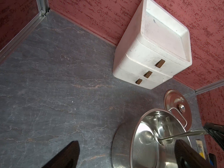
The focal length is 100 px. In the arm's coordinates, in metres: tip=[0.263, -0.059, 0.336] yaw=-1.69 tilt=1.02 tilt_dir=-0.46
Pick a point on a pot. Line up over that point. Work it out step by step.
Pot: at (133, 138)
Spot straight below the gripper: (82, 142)
Offset right in the image ≈ 0.109 m
Offset up in the image ≈ 0.010 m
Image right, in the arm's axes = (cos(yaw), sin(yaw)) = (cos(-1.69), sin(-1.69)) = (-0.119, -0.993)
Image up, in the arm's axes = (-sin(yaw), cos(yaw)) = (0.993, -0.119)
Move = offset right × image right + offset up × image up = 0.109 × (-0.119, -0.993) + 0.010 × (0.993, -0.119) = (-0.003, -0.109) m
Goal = tip + move = (0.263, -0.059) + (-0.003, -0.109) = (0.260, -0.168) m
Distance to move = √((-0.003)² + (-0.109)²) = 0.109 m
Already lined up (within 0.02 m)? 0.109 ≥ 0.02, so no
